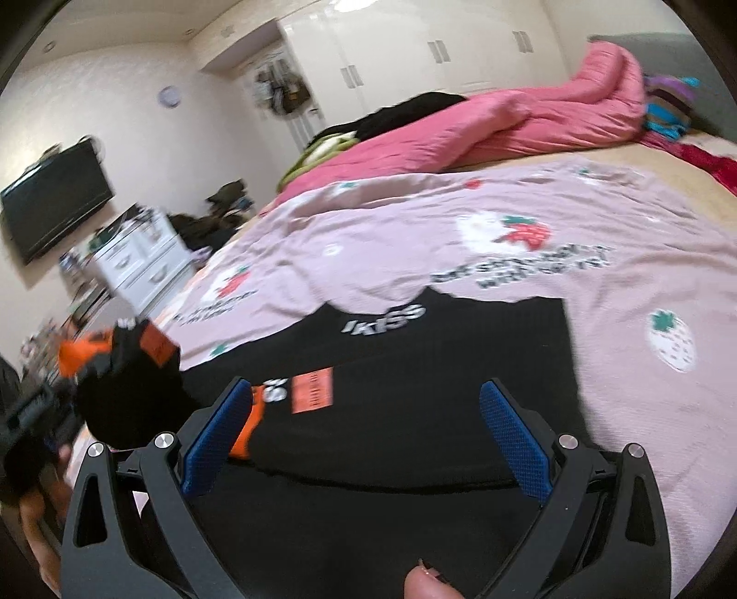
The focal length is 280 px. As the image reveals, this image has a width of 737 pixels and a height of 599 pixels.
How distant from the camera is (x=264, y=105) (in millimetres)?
2562

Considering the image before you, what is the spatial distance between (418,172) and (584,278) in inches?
21.16

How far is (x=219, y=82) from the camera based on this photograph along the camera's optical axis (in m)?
2.127

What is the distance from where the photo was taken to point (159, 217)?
1.300 m

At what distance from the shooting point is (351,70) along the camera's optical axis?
184.9 cm

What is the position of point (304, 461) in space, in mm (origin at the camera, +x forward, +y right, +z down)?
(210, -53, 136)

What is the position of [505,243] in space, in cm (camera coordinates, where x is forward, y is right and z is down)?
(36.4, 19.9, -8.6)

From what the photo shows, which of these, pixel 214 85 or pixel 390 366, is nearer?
pixel 390 366

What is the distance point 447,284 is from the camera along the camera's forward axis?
0.346 m

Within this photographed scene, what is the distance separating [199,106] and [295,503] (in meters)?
3.144

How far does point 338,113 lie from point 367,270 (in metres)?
2.412

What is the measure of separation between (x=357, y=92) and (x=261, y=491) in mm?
2708

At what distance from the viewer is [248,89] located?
2419 millimetres

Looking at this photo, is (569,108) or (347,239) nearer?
(347,239)

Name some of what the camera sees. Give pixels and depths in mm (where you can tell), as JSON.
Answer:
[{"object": "rumpled pink quilt", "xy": [506, 124], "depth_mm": 675}, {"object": "wall-mounted TV", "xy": [55, 197]}]

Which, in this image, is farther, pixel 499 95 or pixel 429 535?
pixel 499 95

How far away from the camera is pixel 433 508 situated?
0.495 ft

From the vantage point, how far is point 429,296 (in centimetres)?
32.1
